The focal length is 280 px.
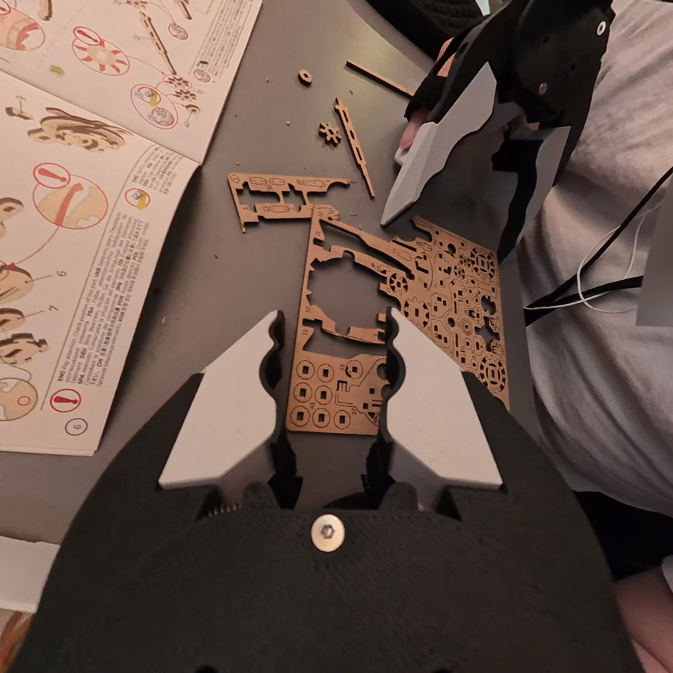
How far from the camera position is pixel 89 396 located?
109mm

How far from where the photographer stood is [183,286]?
0.449 feet

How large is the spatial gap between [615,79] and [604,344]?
0.692 feet

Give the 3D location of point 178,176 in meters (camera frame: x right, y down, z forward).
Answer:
(-0.074, -0.075, 0.131)

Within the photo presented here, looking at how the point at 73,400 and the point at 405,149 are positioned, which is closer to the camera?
the point at 73,400

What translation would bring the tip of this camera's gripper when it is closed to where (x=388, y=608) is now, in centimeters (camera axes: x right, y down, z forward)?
(0.8, 5.5, -11.1)

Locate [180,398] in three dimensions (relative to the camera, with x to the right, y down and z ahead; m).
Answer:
(-0.046, 0.018, 0.083)

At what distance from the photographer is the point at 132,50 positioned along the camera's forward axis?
149 millimetres

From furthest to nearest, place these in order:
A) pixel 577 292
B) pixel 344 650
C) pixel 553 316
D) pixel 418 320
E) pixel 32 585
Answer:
pixel 553 316, pixel 577 292, pixel 418 320, pixel 32 585, pixel 344 650

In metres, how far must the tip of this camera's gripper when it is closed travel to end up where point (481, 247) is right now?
0.177

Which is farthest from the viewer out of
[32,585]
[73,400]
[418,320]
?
[418,320]

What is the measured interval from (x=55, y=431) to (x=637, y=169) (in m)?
0.391

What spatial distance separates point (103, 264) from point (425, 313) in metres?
0.181

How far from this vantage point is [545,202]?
0.289 m

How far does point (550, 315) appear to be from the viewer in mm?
259

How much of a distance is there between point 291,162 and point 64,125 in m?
0.109

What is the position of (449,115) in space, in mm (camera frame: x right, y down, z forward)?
(68, -134, 171)

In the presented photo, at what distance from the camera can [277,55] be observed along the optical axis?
19.7 centimetres

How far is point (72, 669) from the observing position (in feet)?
0.122

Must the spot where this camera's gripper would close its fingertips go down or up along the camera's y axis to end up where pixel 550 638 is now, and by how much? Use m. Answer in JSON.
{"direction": "down", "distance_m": 0.056}

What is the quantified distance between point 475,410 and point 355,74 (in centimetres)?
27.9

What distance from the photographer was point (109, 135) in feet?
0.407

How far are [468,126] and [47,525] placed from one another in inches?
11.14

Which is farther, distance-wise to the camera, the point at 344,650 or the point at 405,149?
the point at 405,149

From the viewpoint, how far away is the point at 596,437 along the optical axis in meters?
0.230

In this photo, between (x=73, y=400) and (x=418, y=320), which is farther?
(x=418, y=320)

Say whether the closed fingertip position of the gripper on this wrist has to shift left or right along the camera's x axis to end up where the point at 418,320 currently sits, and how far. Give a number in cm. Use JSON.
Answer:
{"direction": "right", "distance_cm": 5.8}
